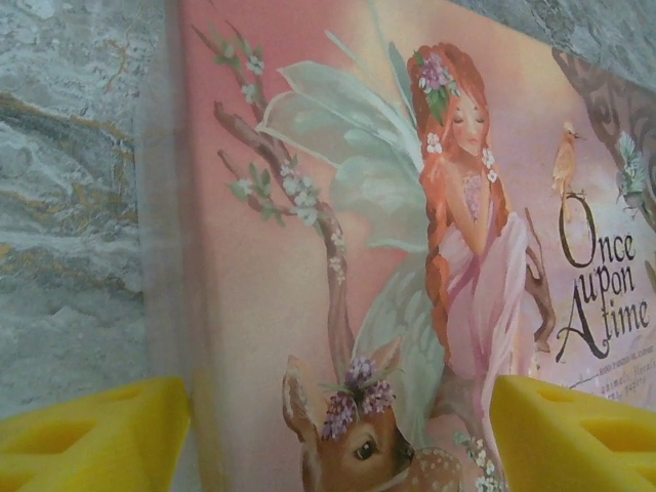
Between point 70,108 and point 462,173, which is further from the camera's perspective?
point 70,108

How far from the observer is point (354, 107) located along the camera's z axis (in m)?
0.095

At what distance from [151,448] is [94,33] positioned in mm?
139

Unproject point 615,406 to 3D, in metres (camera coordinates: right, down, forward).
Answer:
(0.053, 0.029, 0.073)

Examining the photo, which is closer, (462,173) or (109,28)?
(462,173)

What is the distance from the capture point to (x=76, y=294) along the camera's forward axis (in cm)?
12.9

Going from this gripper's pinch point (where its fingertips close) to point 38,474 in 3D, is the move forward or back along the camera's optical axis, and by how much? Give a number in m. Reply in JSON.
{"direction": "back", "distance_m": 0.036}

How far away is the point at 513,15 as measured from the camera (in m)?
0.299

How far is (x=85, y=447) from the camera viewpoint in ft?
0.202

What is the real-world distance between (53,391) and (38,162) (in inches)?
2.84

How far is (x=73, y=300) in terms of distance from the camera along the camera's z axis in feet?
0.421

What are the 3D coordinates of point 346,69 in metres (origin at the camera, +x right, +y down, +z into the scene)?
(0.005, -0.041, 0.094)

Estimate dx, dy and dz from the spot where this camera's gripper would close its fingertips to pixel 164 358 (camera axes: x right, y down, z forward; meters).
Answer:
(-0.059, 0.005, 0.048)

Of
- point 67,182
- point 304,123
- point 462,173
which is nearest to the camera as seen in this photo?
point 304,123

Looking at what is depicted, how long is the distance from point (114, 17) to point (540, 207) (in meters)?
0.163

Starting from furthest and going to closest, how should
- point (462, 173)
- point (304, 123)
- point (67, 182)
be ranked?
point (67, 182), point (462, 173), point (304, 123)

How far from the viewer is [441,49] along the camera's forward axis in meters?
0.109

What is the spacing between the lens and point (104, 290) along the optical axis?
0.134 metres

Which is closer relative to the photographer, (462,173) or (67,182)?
(462,173)

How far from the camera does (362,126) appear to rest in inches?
3.76

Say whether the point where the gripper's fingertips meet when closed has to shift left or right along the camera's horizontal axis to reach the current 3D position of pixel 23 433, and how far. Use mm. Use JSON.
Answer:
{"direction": "left", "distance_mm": 52}

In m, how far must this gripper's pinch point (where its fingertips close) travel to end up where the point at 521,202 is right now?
0.082

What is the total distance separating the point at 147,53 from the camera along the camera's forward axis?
149 mm

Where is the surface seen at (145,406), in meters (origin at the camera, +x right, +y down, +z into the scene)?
(-0.034, 0.030, 0.076)

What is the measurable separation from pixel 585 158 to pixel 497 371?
3.58 inches

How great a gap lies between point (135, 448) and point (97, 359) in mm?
71

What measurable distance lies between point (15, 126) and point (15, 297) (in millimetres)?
53
